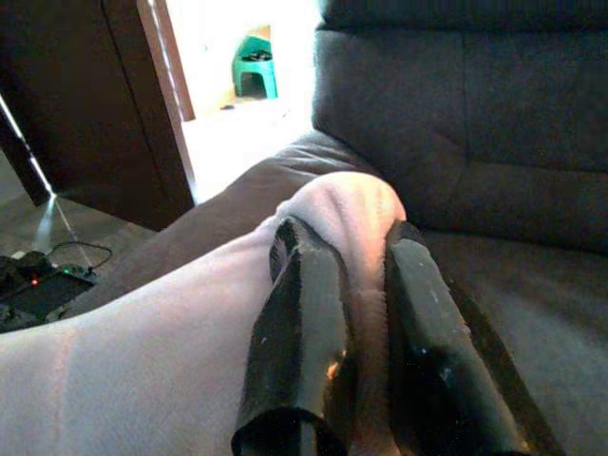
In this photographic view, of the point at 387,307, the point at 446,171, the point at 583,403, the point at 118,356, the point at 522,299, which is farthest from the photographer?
the point at 446,171

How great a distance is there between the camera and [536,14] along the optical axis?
20.52 inches

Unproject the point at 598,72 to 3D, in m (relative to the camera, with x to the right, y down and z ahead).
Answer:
(0.400, -0.204, 0.508)

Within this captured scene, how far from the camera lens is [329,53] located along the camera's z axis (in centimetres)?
66.2

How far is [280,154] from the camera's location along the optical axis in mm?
643

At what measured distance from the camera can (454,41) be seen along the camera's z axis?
0.572 m

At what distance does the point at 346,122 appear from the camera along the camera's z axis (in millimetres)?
656

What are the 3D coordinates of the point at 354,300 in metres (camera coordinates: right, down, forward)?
(0.010, 0.014, 0.072)

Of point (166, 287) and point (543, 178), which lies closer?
point (166, 287)

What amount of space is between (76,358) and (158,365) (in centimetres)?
2.8

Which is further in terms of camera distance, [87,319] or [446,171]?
[446,171]

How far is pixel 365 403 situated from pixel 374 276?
22 millimetres

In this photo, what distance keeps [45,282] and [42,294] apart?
0.105 ft

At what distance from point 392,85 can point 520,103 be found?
0.610 feet

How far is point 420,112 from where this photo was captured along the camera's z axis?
0.593 metres

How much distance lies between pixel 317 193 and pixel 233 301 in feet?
0.119

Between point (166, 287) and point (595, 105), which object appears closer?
point (166, 287)

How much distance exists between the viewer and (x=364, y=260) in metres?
0.075

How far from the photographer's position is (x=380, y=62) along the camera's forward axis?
2.006 ft

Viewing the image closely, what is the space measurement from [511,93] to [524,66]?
4.1 centimetres

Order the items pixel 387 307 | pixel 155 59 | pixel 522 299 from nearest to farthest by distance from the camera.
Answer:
pixel 387 307 < pixel 522 299 < pixel 155 59

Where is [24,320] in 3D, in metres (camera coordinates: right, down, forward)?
(-0.429, 0.149, 0.588)

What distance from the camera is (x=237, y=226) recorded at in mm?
460
